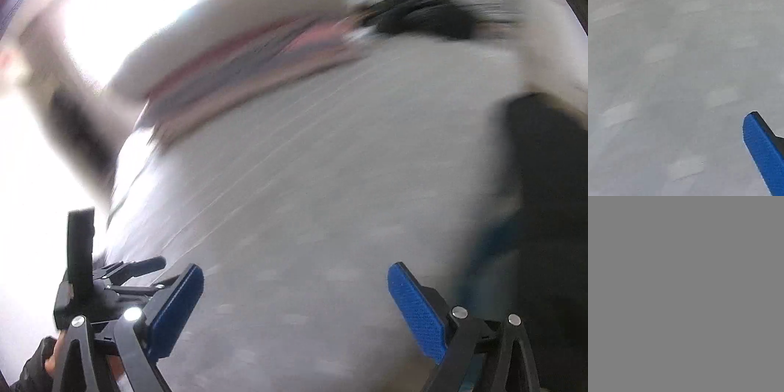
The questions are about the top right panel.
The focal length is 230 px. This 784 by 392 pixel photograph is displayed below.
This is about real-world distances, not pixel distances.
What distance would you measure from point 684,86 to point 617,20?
10.7 cm

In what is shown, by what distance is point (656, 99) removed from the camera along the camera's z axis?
23.5 cm

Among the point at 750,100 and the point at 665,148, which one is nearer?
the point at 665,148

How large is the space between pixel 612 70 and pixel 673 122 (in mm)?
82

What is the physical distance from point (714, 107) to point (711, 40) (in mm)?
85

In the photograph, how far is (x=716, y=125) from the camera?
0.25 metres

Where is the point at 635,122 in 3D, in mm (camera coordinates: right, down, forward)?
(-49, 25, 222)

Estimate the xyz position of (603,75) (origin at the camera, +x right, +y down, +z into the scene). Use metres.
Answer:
(-0.083, -0.021, 0.224)

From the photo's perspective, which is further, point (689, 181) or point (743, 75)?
point (743, 75)

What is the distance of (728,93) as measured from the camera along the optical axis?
0.869ft

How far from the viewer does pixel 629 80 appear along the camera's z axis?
0.23 metres

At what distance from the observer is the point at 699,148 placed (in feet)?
0.78

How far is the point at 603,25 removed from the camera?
0.782ft

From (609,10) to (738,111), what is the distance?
0.630 feet

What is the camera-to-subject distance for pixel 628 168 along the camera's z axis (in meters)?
0.21

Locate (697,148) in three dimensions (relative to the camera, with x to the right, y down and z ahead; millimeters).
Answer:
(13, 53, 236)

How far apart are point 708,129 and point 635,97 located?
3.30 inches

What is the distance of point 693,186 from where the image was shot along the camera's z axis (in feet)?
0.73

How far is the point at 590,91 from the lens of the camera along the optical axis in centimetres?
21.5

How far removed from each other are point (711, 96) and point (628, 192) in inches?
5.24
